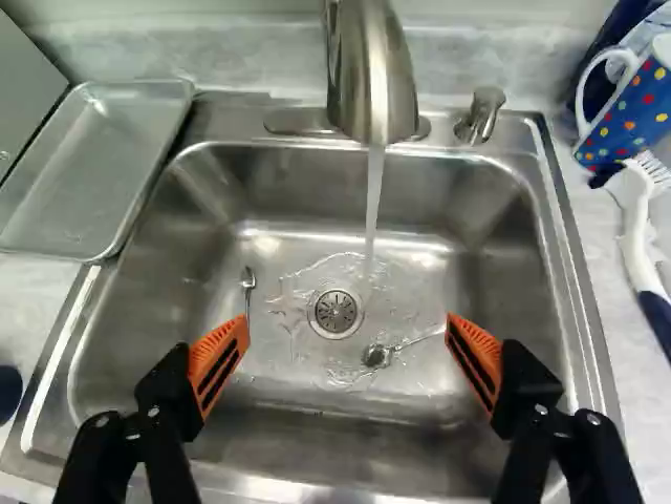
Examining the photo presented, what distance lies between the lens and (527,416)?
0.332 feet

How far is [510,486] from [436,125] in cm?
44.0

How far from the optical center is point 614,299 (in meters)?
0.310

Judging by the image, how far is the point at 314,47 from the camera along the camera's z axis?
37.2cm

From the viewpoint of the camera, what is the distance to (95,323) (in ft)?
0.978

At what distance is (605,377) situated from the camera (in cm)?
27.9

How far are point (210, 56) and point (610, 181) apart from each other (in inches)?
25.04

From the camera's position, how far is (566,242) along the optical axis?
0.339 m

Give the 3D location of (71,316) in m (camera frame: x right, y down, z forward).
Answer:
(-0.332, 0.065, 0.297)

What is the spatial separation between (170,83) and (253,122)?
0.155 m

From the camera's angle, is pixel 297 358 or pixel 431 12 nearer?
pixel 431 12

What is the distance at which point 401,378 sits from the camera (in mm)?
459

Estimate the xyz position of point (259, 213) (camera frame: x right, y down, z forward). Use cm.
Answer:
(-18.0, -10.3, 52.7)

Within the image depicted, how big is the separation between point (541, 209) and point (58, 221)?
68.9cm

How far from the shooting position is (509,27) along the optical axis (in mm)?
334

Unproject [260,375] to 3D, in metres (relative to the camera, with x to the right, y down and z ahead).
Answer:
(-0.158, 0.211, 0.469)

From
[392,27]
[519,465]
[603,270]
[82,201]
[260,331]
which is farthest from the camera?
[260,331]

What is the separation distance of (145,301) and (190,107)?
0.310 m

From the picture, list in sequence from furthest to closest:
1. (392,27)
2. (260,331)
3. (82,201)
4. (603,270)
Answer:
(260,331) > (82,201) > (603,270) > (392,27)

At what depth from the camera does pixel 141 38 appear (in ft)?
1.225

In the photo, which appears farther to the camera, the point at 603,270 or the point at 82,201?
the point at 82,201

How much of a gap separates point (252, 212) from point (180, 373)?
45.1cm
